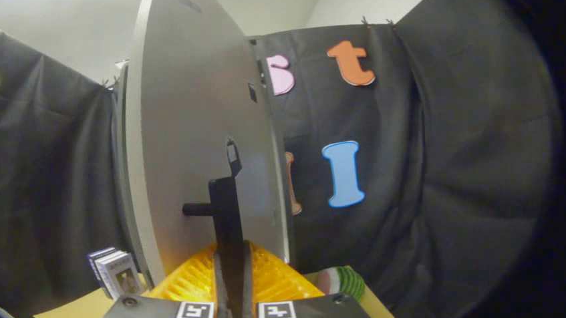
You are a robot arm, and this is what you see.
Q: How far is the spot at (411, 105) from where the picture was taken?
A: Approximately 778 mm
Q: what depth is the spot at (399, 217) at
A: Approximately 792 mm
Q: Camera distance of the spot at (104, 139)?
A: Approximately 943 mm
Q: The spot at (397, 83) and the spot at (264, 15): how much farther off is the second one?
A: Approximately 908 mm
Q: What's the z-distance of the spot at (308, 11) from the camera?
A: Approximately 1669 mm
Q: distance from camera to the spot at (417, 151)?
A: Approximately 788 mm
